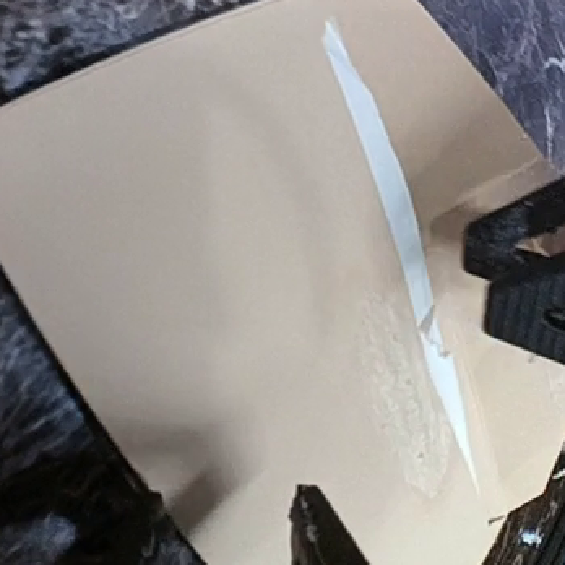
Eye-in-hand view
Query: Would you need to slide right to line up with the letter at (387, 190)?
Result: Yes
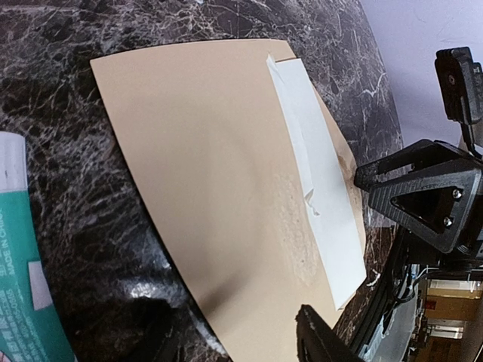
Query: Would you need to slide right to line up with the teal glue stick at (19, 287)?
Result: No
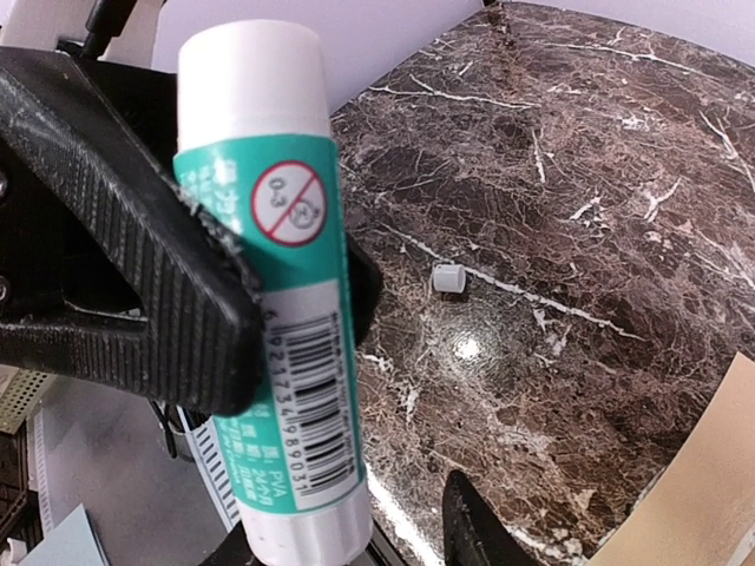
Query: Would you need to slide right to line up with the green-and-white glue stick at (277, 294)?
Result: No
